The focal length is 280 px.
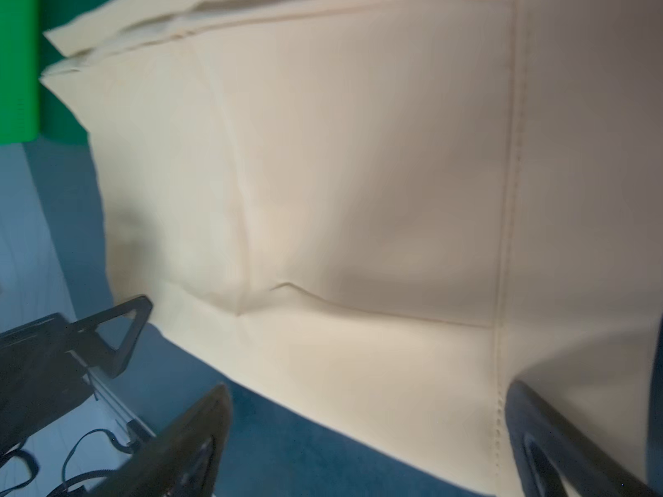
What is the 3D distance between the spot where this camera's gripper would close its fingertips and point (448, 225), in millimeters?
65

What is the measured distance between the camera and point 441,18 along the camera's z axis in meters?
0.076

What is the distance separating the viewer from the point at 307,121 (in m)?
0.109

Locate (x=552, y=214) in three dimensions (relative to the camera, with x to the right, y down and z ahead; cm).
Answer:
(7.0, -1.0, 8.0)

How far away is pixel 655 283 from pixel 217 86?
17.3 cm

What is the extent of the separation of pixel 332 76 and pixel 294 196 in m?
0.047

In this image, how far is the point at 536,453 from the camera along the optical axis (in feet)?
0.245

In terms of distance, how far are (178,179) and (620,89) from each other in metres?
0.205

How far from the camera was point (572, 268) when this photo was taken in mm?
80

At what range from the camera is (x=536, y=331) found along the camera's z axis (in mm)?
89

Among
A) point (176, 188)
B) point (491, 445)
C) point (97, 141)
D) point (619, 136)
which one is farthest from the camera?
point (97, 141)

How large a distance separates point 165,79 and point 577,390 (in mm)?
219

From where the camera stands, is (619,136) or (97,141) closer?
(619,136)

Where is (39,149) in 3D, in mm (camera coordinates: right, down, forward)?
(-419, -136, 459)

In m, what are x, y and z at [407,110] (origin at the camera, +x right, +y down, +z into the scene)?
(0.026, -0.043, 0.089)

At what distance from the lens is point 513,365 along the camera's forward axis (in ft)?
0.315

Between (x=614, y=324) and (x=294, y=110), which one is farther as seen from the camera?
(x=294, y=110)

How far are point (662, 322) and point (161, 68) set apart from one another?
224 mm

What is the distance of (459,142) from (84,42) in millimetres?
239

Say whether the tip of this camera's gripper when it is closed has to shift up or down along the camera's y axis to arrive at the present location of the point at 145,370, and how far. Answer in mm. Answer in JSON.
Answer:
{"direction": "down", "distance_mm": 99}

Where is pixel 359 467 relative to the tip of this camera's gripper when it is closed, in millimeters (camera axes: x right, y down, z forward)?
(7, 76, 75)

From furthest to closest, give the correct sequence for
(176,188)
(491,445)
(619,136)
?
(176,188), (491,445), (619,136)

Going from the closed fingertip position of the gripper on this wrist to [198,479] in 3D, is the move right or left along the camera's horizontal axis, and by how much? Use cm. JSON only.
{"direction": "left", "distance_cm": 4.8}

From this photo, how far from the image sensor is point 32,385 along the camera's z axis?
0.811ft

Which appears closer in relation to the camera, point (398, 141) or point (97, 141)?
point (398, 141)

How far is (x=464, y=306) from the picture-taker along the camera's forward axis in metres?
0.103

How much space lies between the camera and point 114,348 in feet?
1.021
